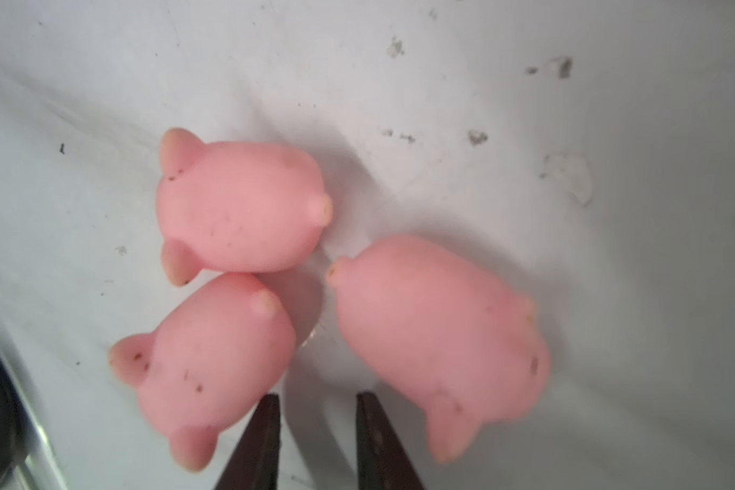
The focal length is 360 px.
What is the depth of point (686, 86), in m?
0.079
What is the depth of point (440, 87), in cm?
9.1
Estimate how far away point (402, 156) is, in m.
0.093
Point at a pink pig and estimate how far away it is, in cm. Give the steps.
Position in the image: (201, 368)
Endpoints: (144, 416), (288, 316)
Apparent size = √((288 - 144)² + (416 - 316)²) = 175 px
Physical size ≈ 4.0 cm
Distance from the camera = focal length × physical size / apparent size = 360 × 4.0 / 175 = 8.2 cm
